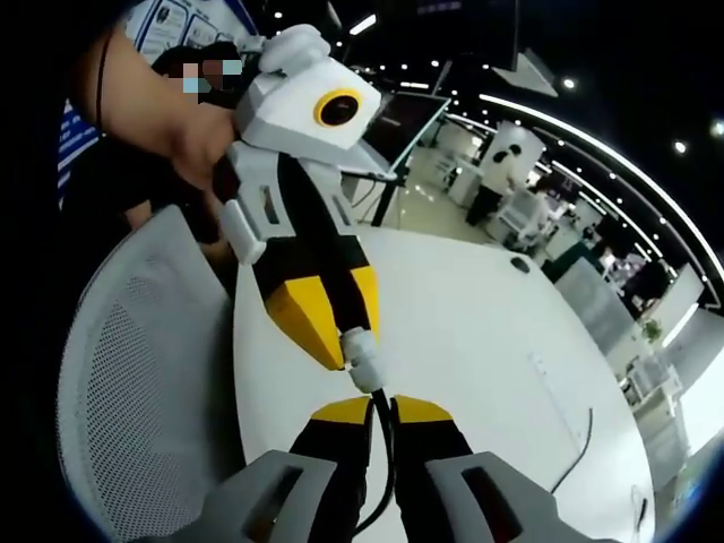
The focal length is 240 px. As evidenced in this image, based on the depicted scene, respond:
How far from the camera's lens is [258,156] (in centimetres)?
10.3

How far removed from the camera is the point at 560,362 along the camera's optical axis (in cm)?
48.8

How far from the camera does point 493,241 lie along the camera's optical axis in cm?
323.9

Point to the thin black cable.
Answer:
(386, 429)

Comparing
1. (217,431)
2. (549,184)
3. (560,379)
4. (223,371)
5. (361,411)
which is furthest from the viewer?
(549,184)

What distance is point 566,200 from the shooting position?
263.4cm

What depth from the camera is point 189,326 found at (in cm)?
22.6

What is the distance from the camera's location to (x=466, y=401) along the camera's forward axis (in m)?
0.327

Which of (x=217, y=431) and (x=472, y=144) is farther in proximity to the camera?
(x=472, y=144)

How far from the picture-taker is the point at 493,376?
0.383m

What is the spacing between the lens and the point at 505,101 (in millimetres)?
3250

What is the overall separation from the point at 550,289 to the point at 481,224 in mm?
3000

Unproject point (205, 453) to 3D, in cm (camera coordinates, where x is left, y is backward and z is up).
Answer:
(18.5, -16.2, -18.9)

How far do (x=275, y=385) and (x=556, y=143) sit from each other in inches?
257.41

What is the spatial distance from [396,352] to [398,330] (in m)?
0.045

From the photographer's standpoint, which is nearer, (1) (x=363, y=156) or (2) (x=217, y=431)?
(2) (x=217, y=431)

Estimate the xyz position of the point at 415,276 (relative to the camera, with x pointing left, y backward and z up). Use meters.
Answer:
(-0.095, -0.527, 0.012)

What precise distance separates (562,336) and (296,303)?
84.4 centimetres
